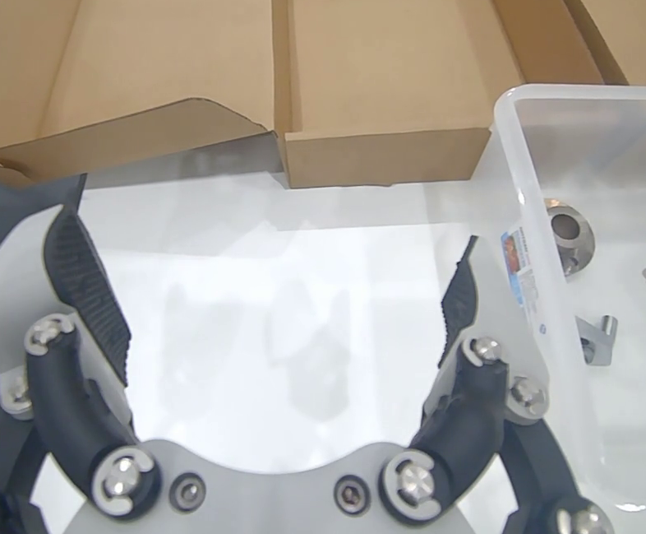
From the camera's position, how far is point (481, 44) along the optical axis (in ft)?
1.151

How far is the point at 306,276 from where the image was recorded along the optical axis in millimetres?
280

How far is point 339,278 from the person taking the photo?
0.281 m

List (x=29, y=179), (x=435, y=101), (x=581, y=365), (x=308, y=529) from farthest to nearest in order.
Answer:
(x=435, y=101), (x=29, y=179), (x=581, y=365), (x=308, y=529)

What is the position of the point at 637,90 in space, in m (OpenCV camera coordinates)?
(0.176, -0.098, 0.232)

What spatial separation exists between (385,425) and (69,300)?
0.216m

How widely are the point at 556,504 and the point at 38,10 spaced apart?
45.3 centimetres

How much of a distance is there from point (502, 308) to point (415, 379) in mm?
176

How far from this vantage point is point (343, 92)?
0.326 meters

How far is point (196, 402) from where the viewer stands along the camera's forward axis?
9.87 inches

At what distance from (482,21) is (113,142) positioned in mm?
343

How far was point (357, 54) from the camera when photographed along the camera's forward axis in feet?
1.115

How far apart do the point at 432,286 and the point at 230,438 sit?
164 mm

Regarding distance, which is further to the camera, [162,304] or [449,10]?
[449,10]

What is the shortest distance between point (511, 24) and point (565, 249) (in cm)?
21.0

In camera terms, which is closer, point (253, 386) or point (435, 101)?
point (253, 386)

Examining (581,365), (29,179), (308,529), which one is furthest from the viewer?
(29,179)

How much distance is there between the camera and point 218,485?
0.064 meters

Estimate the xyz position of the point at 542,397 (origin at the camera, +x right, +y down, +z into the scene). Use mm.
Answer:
(44, 26, 91)

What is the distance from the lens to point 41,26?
0.288 m

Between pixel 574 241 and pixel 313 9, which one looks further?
pixel 313 9

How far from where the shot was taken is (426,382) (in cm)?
26.5

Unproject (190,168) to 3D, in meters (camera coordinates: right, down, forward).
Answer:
(-0.105, -0.079, 0.298)
